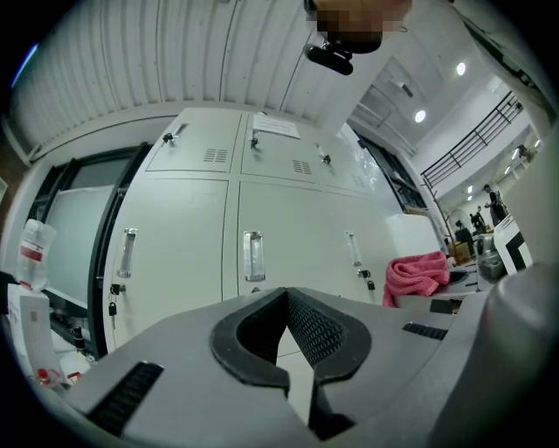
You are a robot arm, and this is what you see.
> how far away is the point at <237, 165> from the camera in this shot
36.6 centimeters
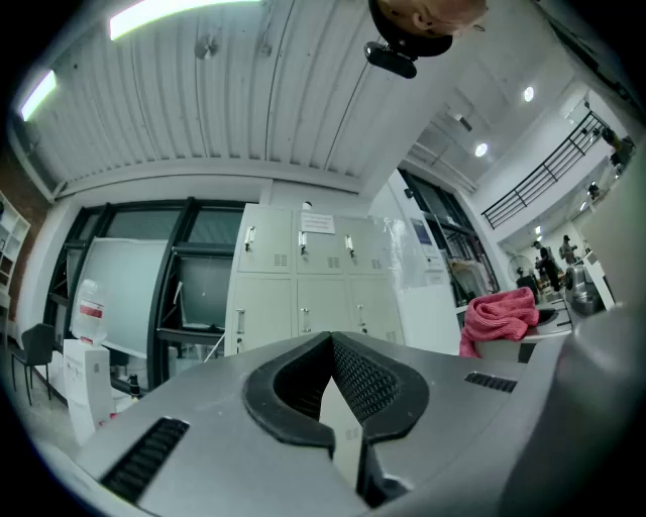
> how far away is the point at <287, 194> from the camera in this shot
169.4 centimeters
